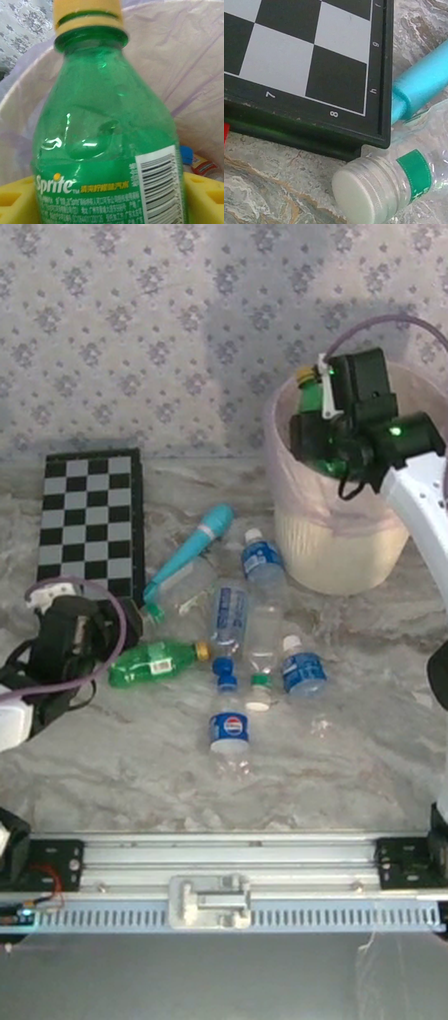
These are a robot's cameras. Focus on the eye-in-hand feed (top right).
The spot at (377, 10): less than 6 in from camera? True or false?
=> false
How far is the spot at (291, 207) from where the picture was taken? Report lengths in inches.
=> 7.4
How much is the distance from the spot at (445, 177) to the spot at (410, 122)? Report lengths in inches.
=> 1.8
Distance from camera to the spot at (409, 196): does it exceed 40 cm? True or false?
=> false
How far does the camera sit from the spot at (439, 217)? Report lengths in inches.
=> 9.2
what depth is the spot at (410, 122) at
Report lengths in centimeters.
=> 21.6
